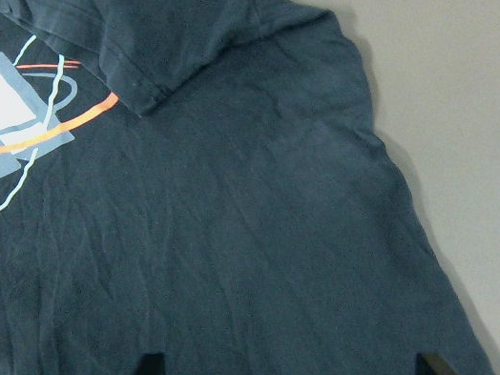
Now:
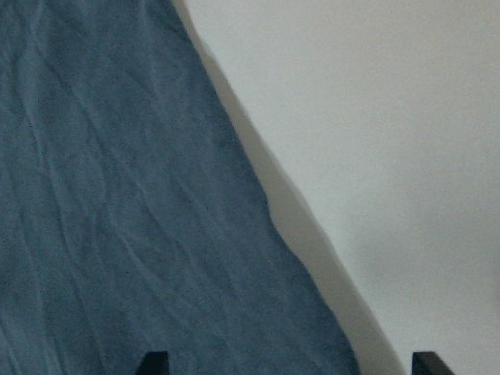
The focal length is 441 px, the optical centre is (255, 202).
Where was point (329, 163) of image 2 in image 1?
out of view
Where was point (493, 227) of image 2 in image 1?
out of view
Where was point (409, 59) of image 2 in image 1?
out of view
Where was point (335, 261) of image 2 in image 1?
out of view
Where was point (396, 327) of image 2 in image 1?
out of view
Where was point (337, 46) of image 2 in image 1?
out of view
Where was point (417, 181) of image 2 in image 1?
out of view
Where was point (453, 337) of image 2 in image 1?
out of view
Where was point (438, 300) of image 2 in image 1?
out of view
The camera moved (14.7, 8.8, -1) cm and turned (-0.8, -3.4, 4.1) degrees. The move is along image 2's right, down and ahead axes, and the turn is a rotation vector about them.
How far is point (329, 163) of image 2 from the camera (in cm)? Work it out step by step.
Same point in image 1: out of view, so can't triangulate
Depth: about 20.9 cm
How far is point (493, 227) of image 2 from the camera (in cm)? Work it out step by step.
Same point in image 1: out of view, so can't triangulate
Depth: about 17.6 cm
